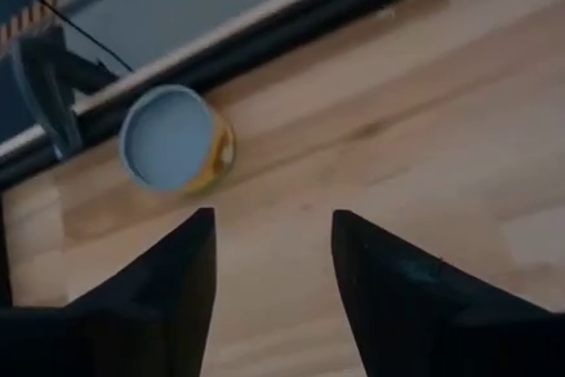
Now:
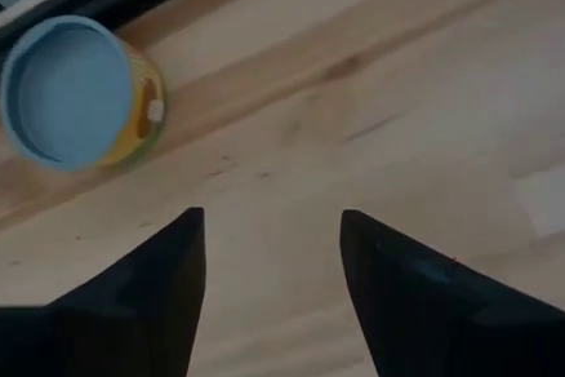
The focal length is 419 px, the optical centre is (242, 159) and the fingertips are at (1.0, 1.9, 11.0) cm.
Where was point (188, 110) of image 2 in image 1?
[251, 156]
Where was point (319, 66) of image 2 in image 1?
[349, 128]
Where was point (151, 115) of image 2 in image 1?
[224, 157]
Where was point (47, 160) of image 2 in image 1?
[146, 184]
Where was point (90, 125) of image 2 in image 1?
[181, 161]
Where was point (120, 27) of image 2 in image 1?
[206, 93]
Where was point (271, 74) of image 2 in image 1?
[314, 132]
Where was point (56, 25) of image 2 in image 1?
[164, 90]
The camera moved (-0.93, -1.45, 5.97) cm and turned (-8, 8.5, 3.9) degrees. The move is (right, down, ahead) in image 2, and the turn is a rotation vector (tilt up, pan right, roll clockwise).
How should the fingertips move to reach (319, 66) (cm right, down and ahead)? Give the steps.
In image 1: (349, 128)
Lens distortion: small
Without the rotation = (349, 128) rotated by (8, -8.5, -3.9) degrees = (282, 65)
Shift in x = 282 - 319 = -37 px
Pixels from centre = 282 - 242 = 40 px
Depth = (focal length · move right - pixels from centre · move ahead) / shift = (419 · (-0.93) - 40 · 5.97) / (-37) = (-389.67 - 238.8) / (-37) = -628.47 / (-37) = 17.0 cm
Right of the camera = (x - centre x) · depth / focal length = (319 - 242) · 17.0 / 419 = 3.1 cm
Down from the camera = (y - centre y) · depth / focal length = (66 - 159) · 17.0 / 419 = -3.8 cm
Offset = (right, down, depth) - fingertips = (3.1, -3.8, 17.0) - (1.0, 1.9, 11.0) = (2.1, -5.7, 6.0) cm
If I closed now, would that point be between the fingertips? no
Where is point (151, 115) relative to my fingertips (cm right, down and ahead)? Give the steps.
In image 1: (224, 157)
Lens distortion: small
Without the rotation = (224, 157) rotated by (8, -8.5, -3.9) degrees = (158, 101)
Shift in y = 101 - 115 = -14 px
Pixels from centre = 101 - 159 = -58 px
Depth = (focal length · move down - pixels from centre · move ahead) / shift = (419 · (-1.45) - (-58) · 5.97) / (-14) = (-607.55 - (-346.26)) / (-14) = -261.29 / (-14) = 18.7 cm
Right of the camera = (x - centre x) · depth / focal length = (151 - 242) · 18.7 / 419 = -4.1 cm
Down from the camera = (y - centre y) · depth / focal length = (115 - 159) · 18.7 / 419 = -2.0 cm
Offset = (right, down, depth) - fingertips = (-4.1, -2.0, 18.7) - (1.0, 1.9, 11.0) = (-5.1, -3.9, 7.7) cm
If I closed now, would that point be between the fingertips? no
